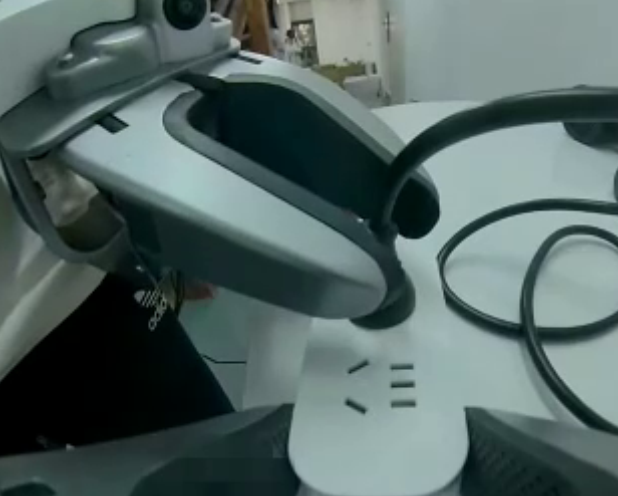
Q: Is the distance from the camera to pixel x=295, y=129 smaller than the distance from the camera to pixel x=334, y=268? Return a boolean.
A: false
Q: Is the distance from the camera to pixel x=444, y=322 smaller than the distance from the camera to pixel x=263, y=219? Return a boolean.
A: false
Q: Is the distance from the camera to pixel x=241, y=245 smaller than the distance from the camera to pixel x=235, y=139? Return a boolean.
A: true
